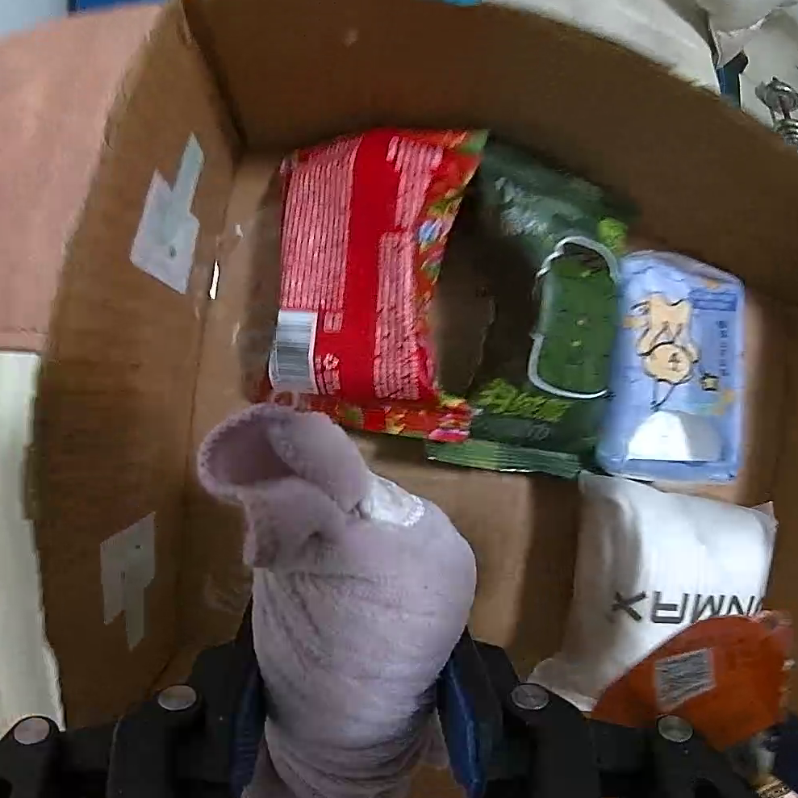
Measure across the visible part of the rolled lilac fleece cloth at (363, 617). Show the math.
Physical span ≈ 3.8 cm
Edges: (253, 626), (470, 610)
Span in the image = √((470 - 253)² + (626 - 610)²) = 218 px
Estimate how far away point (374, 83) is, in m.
0.13
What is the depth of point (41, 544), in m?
0.11
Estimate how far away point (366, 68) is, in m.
0.12
